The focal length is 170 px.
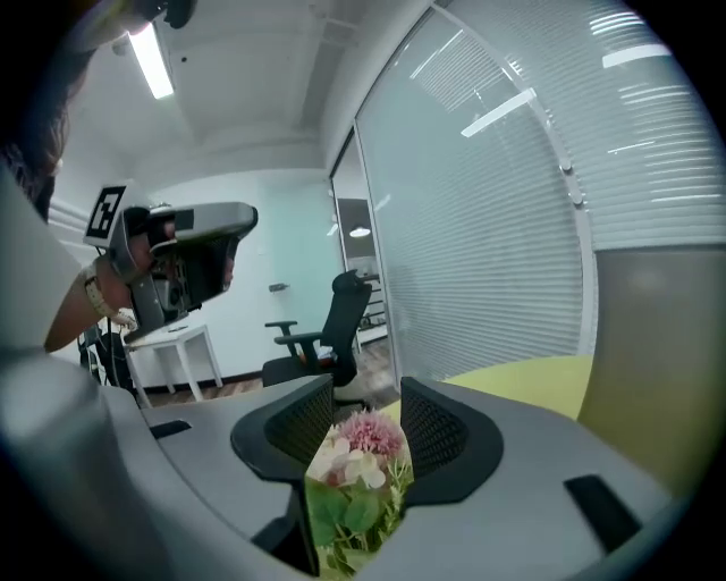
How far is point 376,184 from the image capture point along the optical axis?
1.075m

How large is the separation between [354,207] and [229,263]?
6.684ft

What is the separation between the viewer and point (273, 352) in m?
1.744

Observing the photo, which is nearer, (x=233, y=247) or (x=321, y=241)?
(x=233, y=247)

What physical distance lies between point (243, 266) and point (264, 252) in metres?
0.278

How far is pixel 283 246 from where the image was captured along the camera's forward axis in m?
1.759

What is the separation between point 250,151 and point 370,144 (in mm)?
1718

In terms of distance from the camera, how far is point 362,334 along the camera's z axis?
241.4cm

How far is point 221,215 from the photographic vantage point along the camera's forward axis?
121 mm

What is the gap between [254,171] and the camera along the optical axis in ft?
5.224

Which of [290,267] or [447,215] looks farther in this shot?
[290,267]

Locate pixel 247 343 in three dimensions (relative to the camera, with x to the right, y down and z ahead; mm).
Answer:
(-1288, 581, 1646)

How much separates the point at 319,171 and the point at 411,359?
7.477 feet

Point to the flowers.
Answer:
(357, 455)

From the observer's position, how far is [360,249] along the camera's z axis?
1999mm

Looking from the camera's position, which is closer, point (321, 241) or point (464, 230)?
point (464, 230)

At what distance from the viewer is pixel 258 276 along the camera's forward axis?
1677 mm

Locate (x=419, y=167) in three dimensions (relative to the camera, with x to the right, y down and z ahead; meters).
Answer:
(0.272, -0.612, 0.720)
